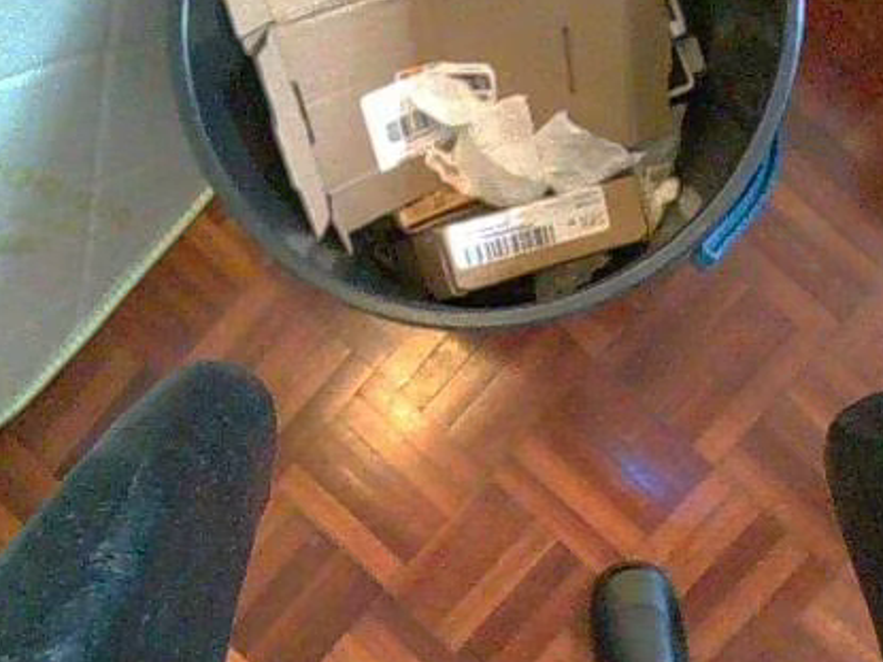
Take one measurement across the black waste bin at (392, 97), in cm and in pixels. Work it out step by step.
Real size: about 29.8 cm
Endpoints: (179, 97), (788, 97)
Apparent size = 788 - 179 = 609 px
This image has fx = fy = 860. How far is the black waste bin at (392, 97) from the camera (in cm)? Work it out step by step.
Depth = focal length * real size / apparent size = 860 * 29.8 / 609 = 42.1 cm
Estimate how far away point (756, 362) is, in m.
0.670
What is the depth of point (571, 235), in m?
0.525
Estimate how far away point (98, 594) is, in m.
0.061
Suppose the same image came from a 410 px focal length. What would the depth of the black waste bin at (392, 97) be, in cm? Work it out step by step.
Depth = focal length * real size / apparent size = 410 * 29.8 / 609 = 20.1 cm
